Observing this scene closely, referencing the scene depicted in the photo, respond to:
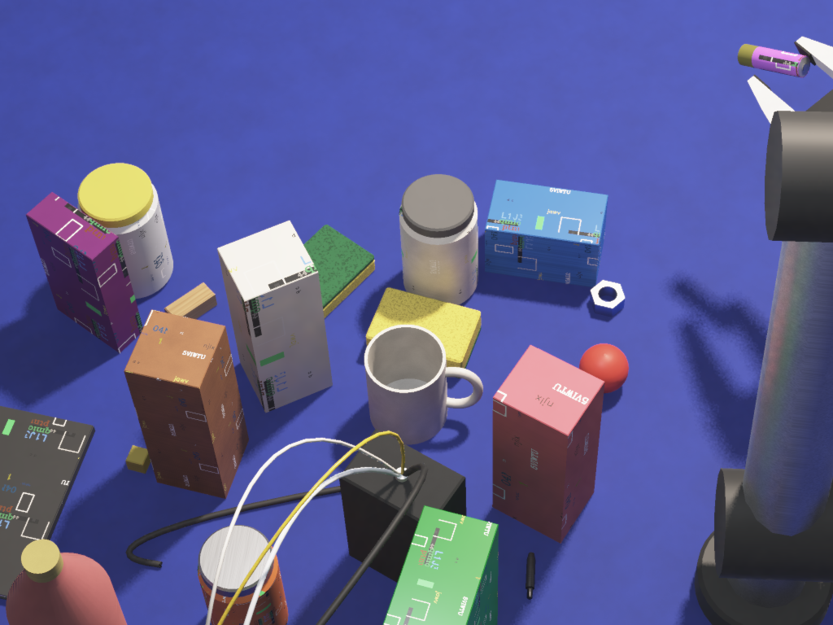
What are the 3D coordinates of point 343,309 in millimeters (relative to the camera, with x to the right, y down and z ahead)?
(-77, -3, 1933)

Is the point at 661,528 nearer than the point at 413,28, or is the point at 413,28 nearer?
the point at 661,528

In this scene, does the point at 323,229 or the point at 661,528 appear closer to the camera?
the point at 661,528

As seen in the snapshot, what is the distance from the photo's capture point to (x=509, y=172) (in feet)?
6.670

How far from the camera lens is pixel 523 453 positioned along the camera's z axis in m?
1.671

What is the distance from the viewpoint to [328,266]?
76.22 inches

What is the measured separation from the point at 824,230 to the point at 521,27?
2.964ft

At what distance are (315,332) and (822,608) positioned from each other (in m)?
0.548

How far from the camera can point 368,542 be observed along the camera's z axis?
1713mm

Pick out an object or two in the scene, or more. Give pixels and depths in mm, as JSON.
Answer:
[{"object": "battery", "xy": [774, 60], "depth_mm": 1740}, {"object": "box", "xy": [545, 233], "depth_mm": 1887}]

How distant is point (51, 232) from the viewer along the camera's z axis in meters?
1.796

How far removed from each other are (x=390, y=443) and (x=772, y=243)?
21.48 inches

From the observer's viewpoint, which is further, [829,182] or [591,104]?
[591,104]

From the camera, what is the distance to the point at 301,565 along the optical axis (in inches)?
69.36

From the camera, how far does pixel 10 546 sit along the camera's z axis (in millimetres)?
1772

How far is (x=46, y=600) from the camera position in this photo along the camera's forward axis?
4.735ft

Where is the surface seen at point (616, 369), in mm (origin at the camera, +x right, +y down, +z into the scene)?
(200, 57, 1827)

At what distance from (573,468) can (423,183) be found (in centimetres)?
35.4
